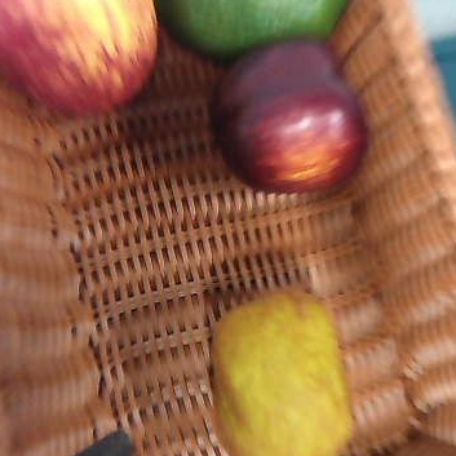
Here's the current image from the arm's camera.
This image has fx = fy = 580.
Which would be the incorrect pick if the instruction was 'take the one on the left in this view', the green fruit seen at (247, 12) or the red-yellow apple? the green fruit
For a person facing the camera, which one is on their left, the green fruit seen at (247, 12) or the red-yellow apple? the green fruit
With x growing to the right, is centre_x minus the wicker basket seen at (408, 315)'s x greater than zero? no
Rotating the picture 90 degrees counterclockwise, which would sit farther left, the green fruit seen at (247, 12) or the dark red fruit seen at (290, 115)? the green fruit
